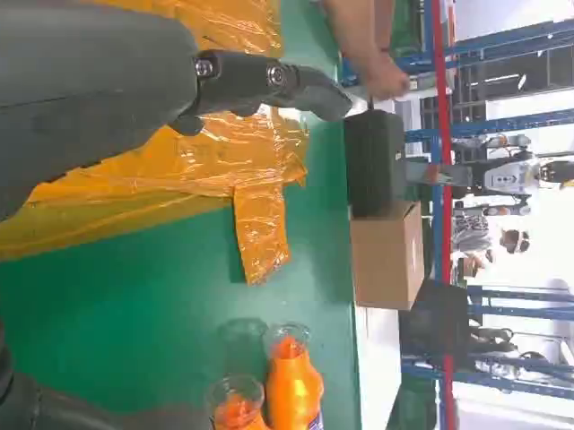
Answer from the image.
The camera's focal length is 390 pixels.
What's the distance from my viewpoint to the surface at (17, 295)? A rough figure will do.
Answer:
Around 230 mm.
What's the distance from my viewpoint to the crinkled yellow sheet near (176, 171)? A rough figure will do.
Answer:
Around 357 mm.
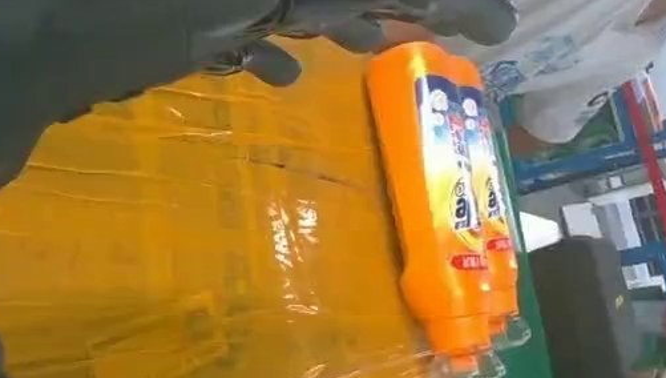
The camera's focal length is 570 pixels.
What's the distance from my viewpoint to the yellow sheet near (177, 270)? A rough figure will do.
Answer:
Around 306 mm.
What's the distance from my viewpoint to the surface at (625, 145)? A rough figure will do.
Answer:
Around 2396 mm.
